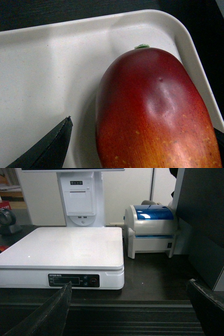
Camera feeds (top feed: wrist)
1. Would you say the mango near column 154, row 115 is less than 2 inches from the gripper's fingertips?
yes
